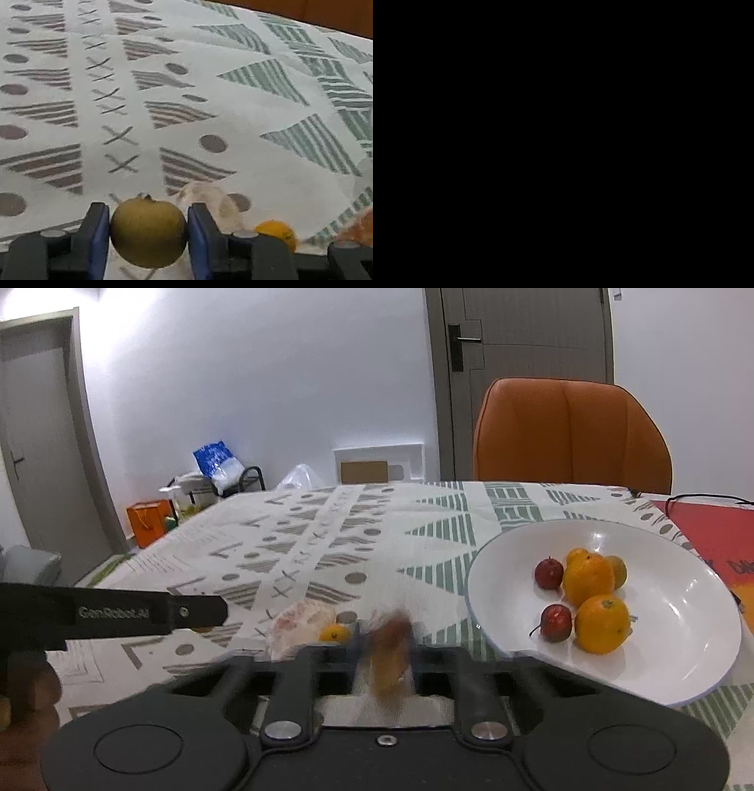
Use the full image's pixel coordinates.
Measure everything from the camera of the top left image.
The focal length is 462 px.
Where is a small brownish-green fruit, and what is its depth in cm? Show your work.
Location: (148, 231)
Endpoints: (138, 266), (158, 200)
Size in the image = √((158 − 138)² + (266 − 200)²) = 69 px
Real size ≈ 2.1 cm
Depth = focal length × real size ÷ size in the image = 462 × 2.1 ÷ 69 = 14.1 cm
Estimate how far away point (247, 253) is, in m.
0.102
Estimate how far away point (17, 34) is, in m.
0.362
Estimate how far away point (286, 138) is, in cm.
31.8
